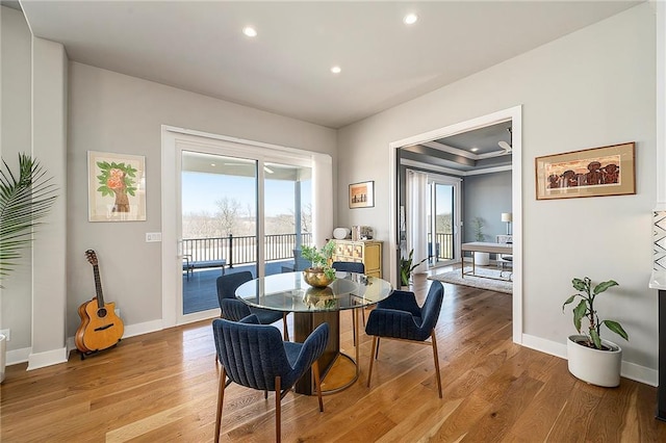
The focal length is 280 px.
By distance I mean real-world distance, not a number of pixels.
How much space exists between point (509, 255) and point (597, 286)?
4152 millimetres

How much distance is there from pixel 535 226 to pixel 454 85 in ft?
6.29

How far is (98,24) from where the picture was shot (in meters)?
2.41

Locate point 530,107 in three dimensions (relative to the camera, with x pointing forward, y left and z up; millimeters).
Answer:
(2861, -2004, 1158)

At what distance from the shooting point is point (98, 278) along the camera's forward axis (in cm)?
292

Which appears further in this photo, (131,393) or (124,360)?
(124,360)

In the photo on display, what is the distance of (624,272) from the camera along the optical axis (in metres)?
2.34

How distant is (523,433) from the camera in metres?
1.74

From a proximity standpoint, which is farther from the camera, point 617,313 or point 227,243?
point 227,243

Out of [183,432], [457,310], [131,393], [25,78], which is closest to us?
[183,432]

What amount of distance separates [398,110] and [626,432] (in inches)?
154

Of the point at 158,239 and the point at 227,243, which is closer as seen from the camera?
the point at 158,239

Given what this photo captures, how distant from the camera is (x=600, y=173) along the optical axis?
8.02ft

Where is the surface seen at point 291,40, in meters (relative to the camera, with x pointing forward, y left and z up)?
(2.61, 0.38, 1.68)

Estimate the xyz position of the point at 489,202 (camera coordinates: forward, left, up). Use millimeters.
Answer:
(8047, -4476, 550)

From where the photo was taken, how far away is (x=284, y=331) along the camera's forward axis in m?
2.92

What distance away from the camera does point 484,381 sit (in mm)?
2287

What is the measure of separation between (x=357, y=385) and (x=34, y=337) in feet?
9.66

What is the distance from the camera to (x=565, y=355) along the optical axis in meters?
2.64

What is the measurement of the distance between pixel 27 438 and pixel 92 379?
67 cm

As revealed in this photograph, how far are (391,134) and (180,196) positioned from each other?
3.10 m

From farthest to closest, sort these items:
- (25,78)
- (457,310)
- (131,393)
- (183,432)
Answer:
1. (457,310)
2. (25,78)
3. (131,393)
4. (183,432)

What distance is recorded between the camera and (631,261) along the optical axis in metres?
2.31
